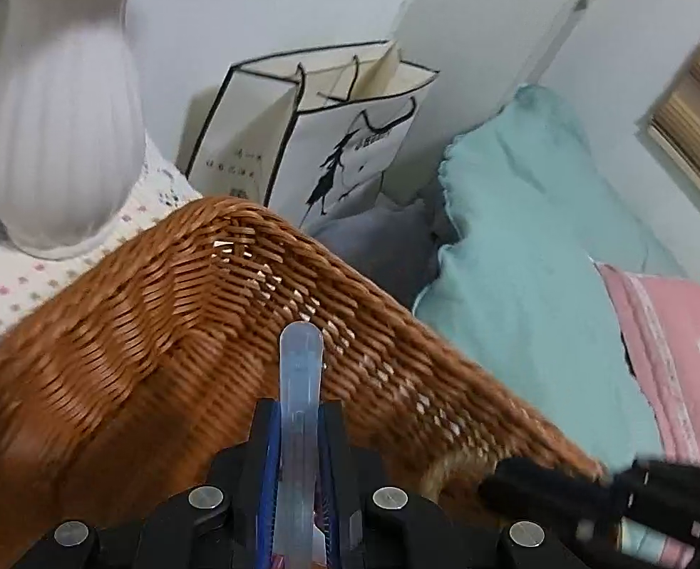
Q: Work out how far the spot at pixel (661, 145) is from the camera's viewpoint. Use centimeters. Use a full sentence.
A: Measured from the camera, the spot at pixel (661, 145) is 96.5cm away.
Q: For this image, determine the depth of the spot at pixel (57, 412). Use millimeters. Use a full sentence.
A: The distance between the lens and the spot at pixel (57, 412) is 138mm.
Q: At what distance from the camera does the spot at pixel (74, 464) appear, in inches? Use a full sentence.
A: The spot at pixel (74, 464) appears at a camera distance of 5.8in.
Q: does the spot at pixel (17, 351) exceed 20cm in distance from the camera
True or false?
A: False
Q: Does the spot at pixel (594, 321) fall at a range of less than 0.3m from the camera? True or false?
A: False
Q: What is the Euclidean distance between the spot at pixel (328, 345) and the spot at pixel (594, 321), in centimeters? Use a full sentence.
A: The estimated distance from the spot at pixel (594, 321) to the spot at pixel (328, 345) is 43.3cm.
